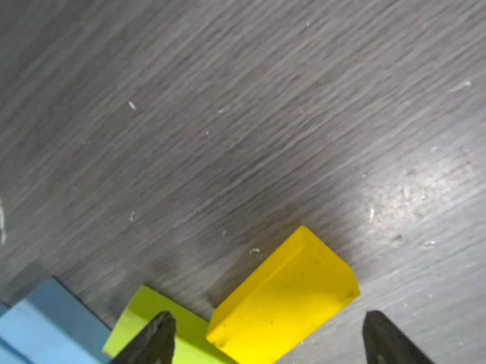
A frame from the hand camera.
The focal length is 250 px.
[request] I'm trying to aim at the lime green blocks at (180, 342) — tell me the sideways and up/down shift. Roughly is fine. Use a full sentence.
[reply] To aim the arm at the lime green blocks at (180, 342), jog it 4 cm left and 1 cm down.
[request] Work out where to send the fingers, relative to themselves, to reach the loose yellow block at (284, 300). Roughly is fine. Use a full sentence.
[reply] To land the fingertips on the loose yellow block at (284, 300), translate the gripper 1 cm right, 1 cm up and 0 cm forward.
[request] how far left-right is the light blue blocks at (45, 332) relative to the hand
Roughly is fine. Use a full sentence.
[reply] For the fingers to line up with the light blue blocks at (45, 332), the hand should shift 9 cm left.
[request] Estimate how far from the lens the light blue blocks at (45, 332) is. Roughly is fine. Use a full sentence.
[reply] Relative to the camera, the light blue blocks at (45, 332) sits at a depth of 11 cm.
